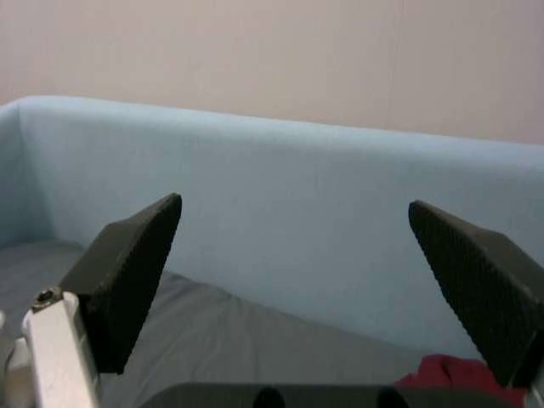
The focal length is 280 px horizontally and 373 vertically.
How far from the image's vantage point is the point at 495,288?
80mm

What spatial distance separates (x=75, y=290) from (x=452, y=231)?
0.395 feet

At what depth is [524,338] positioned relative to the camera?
0.07 metres

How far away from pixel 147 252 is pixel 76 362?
3.8 cm

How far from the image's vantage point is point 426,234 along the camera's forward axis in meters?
0.11

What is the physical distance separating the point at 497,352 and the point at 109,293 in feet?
0.36

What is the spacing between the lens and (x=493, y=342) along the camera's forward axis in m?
0.08

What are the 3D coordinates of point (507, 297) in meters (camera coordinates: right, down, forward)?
(0.066, 0.019, 0.076)

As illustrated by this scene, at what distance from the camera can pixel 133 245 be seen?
8.8 cm

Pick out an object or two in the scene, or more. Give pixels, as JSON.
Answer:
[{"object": "blue backrest", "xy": [306, 221]}]

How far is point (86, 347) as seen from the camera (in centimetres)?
6.8

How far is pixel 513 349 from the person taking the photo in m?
0.07

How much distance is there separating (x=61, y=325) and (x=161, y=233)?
43 mm

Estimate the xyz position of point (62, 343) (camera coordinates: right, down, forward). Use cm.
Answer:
(-4.7, 2.4, 6.2)

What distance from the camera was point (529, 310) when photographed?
0.07 metres
